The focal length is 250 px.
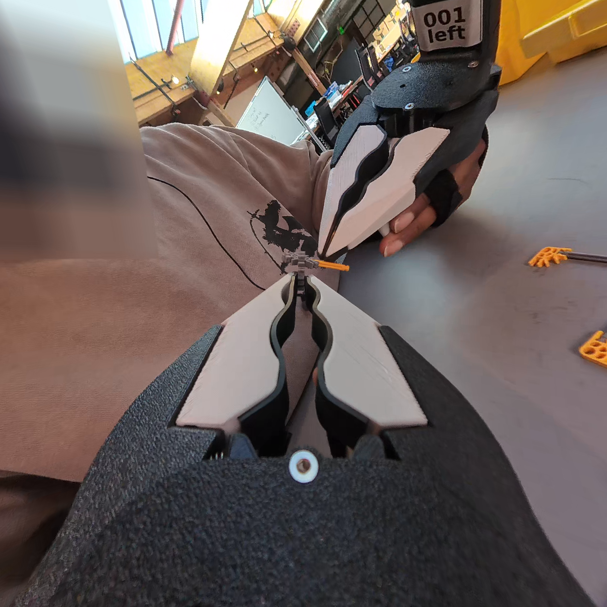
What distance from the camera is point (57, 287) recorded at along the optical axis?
188 millimetres

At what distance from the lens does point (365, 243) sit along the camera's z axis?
365mm

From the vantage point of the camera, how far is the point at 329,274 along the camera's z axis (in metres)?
0.318

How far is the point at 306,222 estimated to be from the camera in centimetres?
41.7

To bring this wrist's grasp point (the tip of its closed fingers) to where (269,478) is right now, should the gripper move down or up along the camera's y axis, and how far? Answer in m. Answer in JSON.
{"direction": "down", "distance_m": 0.049}

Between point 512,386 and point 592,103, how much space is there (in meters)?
0.271

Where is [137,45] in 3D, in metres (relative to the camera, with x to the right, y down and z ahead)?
(-2.735, -4.245, 4.193)

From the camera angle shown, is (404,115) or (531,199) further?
(531,199)

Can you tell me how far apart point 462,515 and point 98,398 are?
0.708 ft

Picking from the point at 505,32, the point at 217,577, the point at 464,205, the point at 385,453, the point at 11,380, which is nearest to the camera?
the point at 217,577

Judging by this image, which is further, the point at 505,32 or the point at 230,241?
the point at 505,32

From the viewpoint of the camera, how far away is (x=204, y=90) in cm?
482.3

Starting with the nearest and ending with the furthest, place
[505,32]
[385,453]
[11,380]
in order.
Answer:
[385,453] → [11,380] → [505,32]

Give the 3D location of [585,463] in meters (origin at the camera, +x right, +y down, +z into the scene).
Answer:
(0.109, 0.062, 0.098)

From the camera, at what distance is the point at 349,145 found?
0.582ft

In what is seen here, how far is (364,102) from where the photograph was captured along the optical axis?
192 mm

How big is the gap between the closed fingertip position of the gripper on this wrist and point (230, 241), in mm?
156

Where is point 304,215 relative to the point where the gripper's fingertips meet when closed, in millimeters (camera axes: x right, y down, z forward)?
(2, -127, 258)

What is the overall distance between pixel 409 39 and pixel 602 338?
6332mm

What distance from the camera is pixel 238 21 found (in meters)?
3.966

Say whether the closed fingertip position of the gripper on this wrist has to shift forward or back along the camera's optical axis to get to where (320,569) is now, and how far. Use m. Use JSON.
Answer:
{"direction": "back", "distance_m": 0.113}

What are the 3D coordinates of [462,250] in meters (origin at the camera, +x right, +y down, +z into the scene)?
(0.137, -0.046, 0.220)

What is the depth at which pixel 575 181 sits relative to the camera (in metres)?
0.182

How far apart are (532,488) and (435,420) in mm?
85

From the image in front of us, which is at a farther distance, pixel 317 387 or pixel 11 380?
pixel 11 380

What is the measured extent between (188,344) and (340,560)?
0.651 ft

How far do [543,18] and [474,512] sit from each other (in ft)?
1.620
